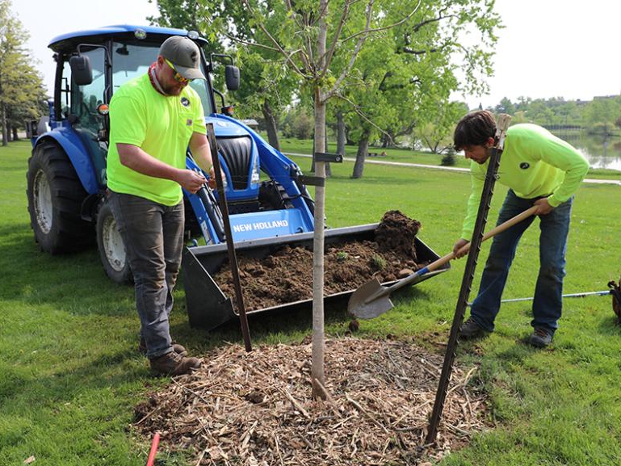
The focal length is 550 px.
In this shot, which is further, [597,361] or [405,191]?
[405,191]

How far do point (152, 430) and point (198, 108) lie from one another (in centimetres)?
209

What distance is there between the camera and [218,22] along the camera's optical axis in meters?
2.71

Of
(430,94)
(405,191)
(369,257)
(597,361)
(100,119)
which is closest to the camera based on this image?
(597,361)

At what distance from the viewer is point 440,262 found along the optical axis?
3.84 m

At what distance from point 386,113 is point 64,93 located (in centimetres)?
1481

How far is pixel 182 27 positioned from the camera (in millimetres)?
24322

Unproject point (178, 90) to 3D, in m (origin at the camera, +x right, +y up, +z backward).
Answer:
(-0.81, 0.88, -3.42)

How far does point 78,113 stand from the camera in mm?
6367

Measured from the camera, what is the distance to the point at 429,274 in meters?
4.52

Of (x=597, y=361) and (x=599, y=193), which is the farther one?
(x=599, y=193)

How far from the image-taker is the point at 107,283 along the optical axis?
225 inches

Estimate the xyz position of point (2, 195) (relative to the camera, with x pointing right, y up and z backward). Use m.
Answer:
(-6.98, 0.86, -12.69)

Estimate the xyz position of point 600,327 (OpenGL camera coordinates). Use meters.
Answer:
(2.40, -0.78, -4.47)

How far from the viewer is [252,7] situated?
2859mm

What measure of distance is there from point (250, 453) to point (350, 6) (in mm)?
2370

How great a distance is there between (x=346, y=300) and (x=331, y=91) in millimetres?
2463

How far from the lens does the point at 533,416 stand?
10.3ft

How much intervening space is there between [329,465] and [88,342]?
7.92 feet

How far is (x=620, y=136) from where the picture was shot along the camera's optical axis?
74023mm

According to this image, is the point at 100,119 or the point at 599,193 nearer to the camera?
the point at 100,119

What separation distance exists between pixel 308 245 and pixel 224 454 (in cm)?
252

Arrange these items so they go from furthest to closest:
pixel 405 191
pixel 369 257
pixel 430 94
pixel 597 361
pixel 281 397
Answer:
pixel 430 94 > pixel 405 191 > pixel 369 257 > pixel 597 361 > pixel 281 397
